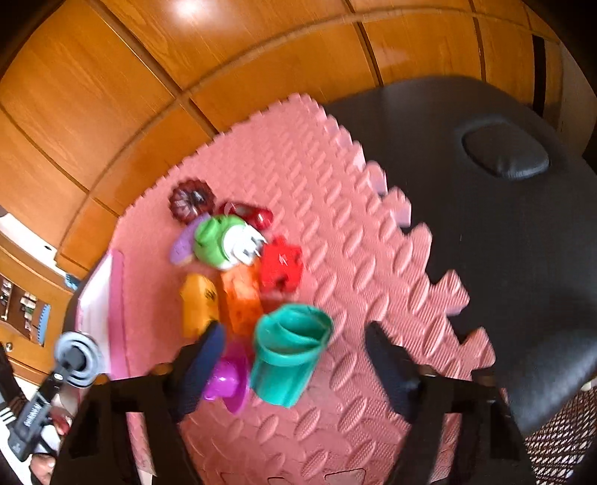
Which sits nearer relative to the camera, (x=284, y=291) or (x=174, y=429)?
(x=174, y=429)

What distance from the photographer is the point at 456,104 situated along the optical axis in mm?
242

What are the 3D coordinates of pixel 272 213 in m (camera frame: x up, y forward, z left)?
(0.049, 0.238, 0.022)

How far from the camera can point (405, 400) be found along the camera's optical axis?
0.063 meters

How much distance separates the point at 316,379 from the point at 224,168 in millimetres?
325

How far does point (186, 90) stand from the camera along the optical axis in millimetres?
327

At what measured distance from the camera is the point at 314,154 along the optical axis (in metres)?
0.260

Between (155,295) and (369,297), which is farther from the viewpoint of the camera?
(155,295)

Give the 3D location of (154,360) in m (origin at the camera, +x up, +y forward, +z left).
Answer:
(-0.117, 0.214, 0.163)

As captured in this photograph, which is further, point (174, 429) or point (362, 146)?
point (362, 146)

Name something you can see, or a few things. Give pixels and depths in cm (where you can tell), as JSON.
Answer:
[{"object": "black table", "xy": [485, 224], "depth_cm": 15.7}, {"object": "upright teal cup", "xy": [289, 353], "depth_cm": 11.8}, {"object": "mesh chair", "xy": [560, 448]}, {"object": "green toy", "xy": [216, 243], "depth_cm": 19.2}]

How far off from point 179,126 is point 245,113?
146mm

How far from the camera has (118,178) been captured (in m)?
0.429

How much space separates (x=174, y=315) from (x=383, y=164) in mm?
290

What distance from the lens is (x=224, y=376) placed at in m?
0.126

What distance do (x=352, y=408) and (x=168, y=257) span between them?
0.951 feet

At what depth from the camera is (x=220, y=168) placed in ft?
1.126

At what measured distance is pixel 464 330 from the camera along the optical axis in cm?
12.4
